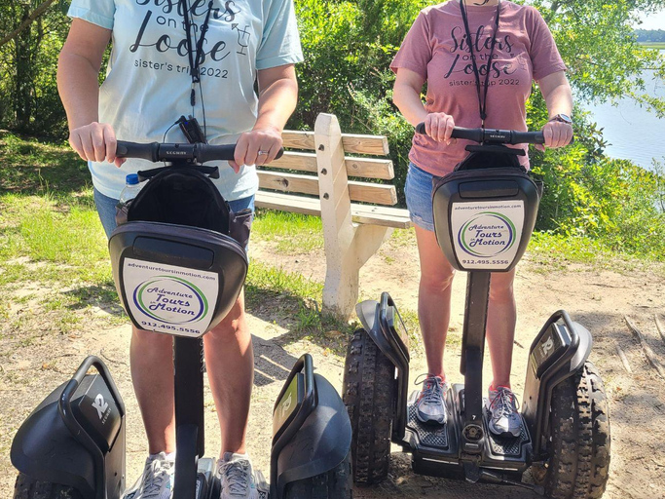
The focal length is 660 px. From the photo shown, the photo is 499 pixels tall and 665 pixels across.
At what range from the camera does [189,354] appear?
1.71m

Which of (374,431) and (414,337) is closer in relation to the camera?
(374,431)

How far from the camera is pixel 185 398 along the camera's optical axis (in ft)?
5.69

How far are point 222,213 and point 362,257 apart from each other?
2389 mm

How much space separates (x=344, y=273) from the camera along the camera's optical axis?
3.87 metres

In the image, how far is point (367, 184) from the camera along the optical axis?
394cm

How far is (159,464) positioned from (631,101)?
9063mm

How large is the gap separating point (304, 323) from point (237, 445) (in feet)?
6.08

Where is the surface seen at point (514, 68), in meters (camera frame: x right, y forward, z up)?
(0.62, 2.21, 0.61)

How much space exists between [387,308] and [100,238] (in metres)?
3.53

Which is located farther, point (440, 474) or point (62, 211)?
point (62, 211)

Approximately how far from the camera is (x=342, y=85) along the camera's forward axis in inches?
274

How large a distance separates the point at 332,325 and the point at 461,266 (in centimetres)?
199

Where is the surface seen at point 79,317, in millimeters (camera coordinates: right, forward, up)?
(-1482, 3852, -396)

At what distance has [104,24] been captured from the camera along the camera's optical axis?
1.76 m

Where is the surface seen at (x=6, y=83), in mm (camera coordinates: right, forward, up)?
(-5205, 10512, 2649)

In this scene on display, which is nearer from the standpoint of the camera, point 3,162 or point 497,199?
point 497,199

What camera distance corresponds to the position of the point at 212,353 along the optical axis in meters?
1.98

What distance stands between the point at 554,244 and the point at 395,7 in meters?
3.19

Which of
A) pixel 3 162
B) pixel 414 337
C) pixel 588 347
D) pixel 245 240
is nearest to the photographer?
pixel 245 240

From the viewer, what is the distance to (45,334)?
11.9ft

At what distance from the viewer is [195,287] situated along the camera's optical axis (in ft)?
4.82

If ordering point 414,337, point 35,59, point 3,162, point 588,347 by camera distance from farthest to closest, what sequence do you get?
point 35,59 → point 3,162 → point 414,337 → point 588,347
